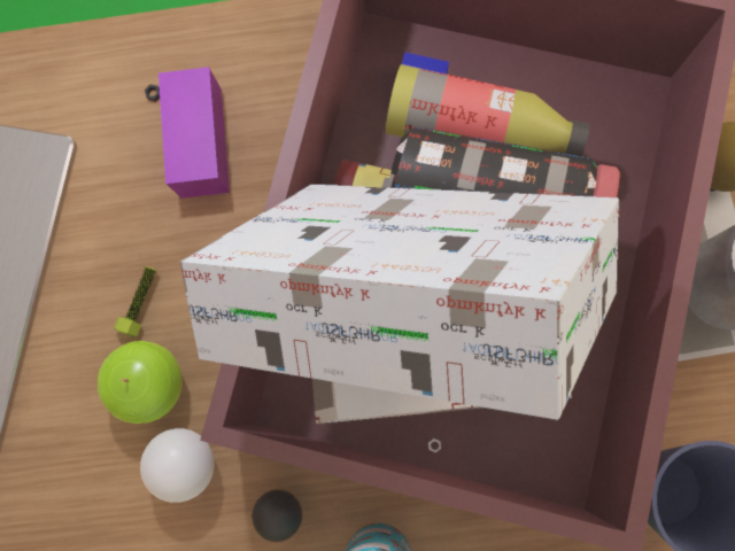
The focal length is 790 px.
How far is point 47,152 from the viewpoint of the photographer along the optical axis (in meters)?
0.690

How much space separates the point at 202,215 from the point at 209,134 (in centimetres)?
7.4

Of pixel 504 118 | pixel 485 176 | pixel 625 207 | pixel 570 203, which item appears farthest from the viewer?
pixel 625 207

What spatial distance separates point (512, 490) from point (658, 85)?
36.8 cm

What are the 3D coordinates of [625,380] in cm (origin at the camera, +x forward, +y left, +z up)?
(60.0, -19.6, -8.0)

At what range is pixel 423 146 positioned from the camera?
552mm

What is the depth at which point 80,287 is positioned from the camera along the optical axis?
68.0 cm

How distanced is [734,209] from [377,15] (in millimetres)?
352

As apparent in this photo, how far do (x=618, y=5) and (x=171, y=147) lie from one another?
1.212 feet

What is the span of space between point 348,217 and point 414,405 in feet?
0.430

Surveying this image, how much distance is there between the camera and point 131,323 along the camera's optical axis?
0.654m

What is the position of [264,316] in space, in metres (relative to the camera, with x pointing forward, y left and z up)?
(0.441, 0.057, -0.023)

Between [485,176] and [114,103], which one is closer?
[485,176]

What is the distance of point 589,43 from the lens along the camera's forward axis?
663 mm

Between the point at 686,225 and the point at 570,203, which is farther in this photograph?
the point at 686,225

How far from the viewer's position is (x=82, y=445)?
0.657 meters

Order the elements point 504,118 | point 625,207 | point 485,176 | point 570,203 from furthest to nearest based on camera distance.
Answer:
point 625,207, point 504,118, point 485,176, point 570,203

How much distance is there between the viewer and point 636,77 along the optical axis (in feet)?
2.254

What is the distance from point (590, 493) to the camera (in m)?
0.621

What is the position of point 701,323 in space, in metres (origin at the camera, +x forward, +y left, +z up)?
(0.651, -0.275, -0.039)

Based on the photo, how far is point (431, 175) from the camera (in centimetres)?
54.4

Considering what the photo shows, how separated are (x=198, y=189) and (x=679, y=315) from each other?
0.394 m

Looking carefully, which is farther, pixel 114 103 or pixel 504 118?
pixel 114 103
